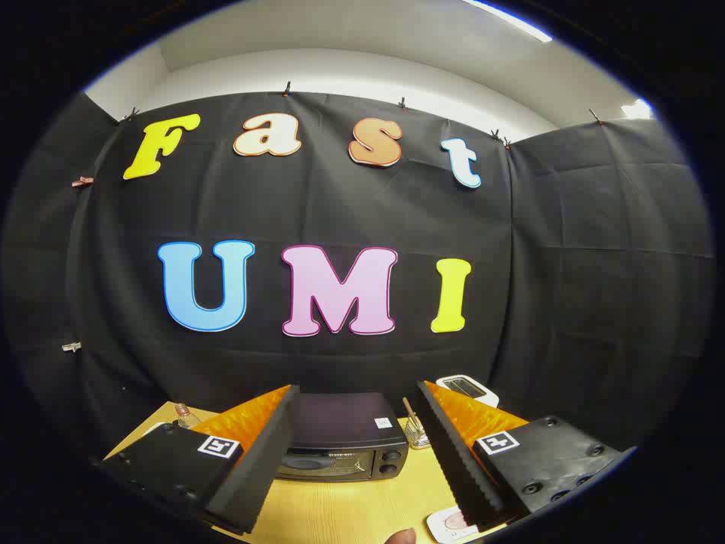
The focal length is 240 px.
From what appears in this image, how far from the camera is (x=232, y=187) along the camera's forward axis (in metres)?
0.660

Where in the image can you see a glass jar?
(184,412)

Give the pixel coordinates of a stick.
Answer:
[409,409]

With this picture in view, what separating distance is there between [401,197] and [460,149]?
0.445m

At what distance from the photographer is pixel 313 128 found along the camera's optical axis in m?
0.730

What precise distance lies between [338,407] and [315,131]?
40.19 inches

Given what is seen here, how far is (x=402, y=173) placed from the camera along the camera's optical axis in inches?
31.65

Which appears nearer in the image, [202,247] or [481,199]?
[202,247]

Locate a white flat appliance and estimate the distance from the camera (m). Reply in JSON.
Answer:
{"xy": [468, 388], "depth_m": 0.632}

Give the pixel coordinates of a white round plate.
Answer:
[451,526]

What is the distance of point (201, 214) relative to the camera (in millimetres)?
633

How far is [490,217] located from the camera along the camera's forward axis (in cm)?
89.3

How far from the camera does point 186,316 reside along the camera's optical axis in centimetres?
61.0

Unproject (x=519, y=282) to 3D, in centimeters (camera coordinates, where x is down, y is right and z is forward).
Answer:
(4.7, 67.8, 88.9)

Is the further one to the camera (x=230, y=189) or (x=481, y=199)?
(x=481, y=199)

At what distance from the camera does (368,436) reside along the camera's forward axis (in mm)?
401

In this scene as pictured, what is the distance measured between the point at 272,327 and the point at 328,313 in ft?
0.588

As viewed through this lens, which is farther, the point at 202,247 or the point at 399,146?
the point at 399,146

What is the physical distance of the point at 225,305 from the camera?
0.648 meters

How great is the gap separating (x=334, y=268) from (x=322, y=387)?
449mm

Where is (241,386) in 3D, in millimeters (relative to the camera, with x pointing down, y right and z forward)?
(431, -400, 643)
